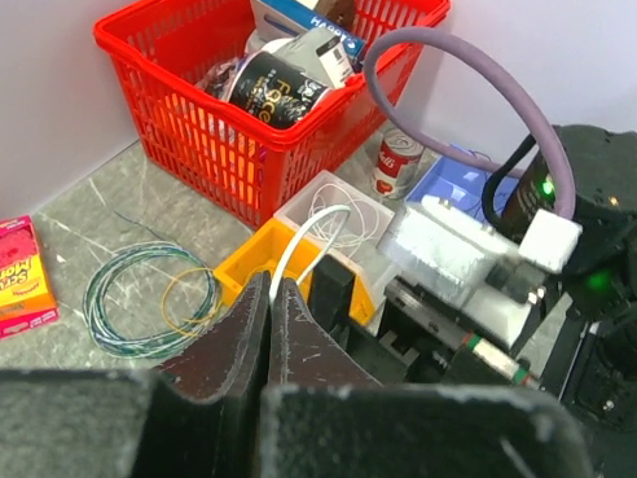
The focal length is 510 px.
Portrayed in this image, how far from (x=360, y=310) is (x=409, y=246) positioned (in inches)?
18.34

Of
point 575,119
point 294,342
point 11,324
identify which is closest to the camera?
point 294,342

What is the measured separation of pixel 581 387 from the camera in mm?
673

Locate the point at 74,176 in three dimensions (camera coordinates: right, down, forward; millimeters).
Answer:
(-378, -96, 763)

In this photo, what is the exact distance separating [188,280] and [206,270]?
29 millimetres

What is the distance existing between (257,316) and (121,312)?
1.974ft

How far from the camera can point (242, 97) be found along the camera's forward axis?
603 mm

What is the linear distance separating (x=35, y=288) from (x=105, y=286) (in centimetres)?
8.7

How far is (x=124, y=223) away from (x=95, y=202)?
63 millimetres

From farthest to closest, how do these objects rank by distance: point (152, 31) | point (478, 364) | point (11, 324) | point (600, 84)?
point (600, 84) → point (152, 31) → point (11, 324) → point (478, 364)

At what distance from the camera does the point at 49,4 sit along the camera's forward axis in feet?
1.865

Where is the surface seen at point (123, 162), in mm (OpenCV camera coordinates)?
(-317, -124, 807)

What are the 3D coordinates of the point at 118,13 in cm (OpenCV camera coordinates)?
(-26.0, -29.3, 63.8)

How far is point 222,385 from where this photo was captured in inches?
2.82

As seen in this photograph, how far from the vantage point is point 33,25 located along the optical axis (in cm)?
56.6

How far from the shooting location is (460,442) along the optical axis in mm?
31

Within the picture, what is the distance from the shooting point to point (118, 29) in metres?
0.644

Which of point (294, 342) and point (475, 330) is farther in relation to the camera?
point (475, 330)

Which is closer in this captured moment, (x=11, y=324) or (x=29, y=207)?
(x=11, y=324)

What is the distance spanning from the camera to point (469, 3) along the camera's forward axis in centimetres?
80.0

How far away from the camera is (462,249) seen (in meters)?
0.191

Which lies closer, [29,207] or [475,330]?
[475,330]

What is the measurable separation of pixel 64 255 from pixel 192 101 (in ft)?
0.980
